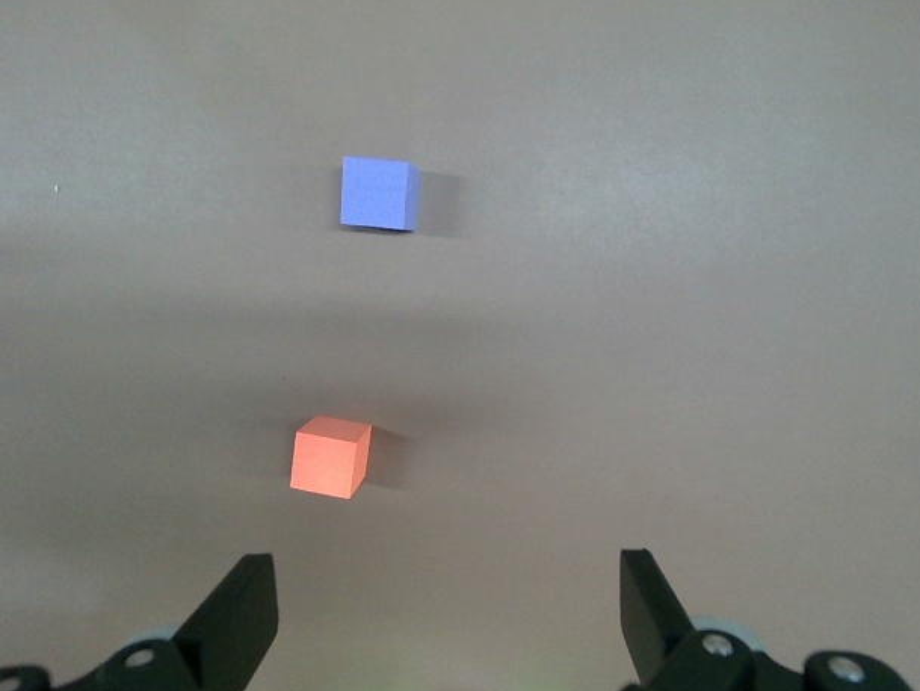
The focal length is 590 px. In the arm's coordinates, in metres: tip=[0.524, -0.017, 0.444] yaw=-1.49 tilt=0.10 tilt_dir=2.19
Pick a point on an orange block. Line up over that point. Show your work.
Orange block: at (330, 455)
Going straight down, the gripper lands at: (509, 334)
Error right in the picture ≈ -0.176 m
Error up in the picture ≈ -0.112 m
Picture right, in the arm's axes = (cos(yaw), sin(yaw)) = (cos(-1.49), sin(-1.49)) = (0.081, -0.997)
Picture up, in the arm's axes = (-sin(yaw), cos(yaw)) = (0.997, 0.081)
Move = error right * picture right + error up * picture up = -0.176 * (0.081, -0.997) + (-0.112) * (0.997, 0.081) = (-0.126, 0.166) m
New position = tip + move = (0.524, -0.017) + (-0.126, 0.166) = (0.398, 0.149) m
Distance to move = sqrt((-0.126)^2 + 0.166^2) = 0.208 m
Lined up before the move (within 0.02 m)? 0.208 >= 0.02, so no
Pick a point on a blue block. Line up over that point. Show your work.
Blue block: at (381, 188)
Going straight down, the gripper lands at: (509, 334)
Error right in the picture ≈ -0.112 m
Error up in the picture ≈ 0.142 m
Picture right, in the arm's axes = (cos(yaw), sin(yaw)) = (cos(-1.49), sin(-1.49)) = (0.081, -0.997)
Picture up, in the arm's axes = (-sin(yaw), cos(yaw)) = (0.997, 0.081)
Move = error right * picture right + error up * picture up = -0.112 * (0.081, -0.997) + 0.142 * (0.997, 0.081) = (0.133, 0.123) m
New position = tip + move = (0.524, -0.017) + (0.133, 0.123) = (0.657, 0.106) m
Distance to move = sqrt(0.133^2 + 0.123^2) = 0.181 m
Lined up before the move (within 0.02 m)? 0.181 >= 0.02, so no
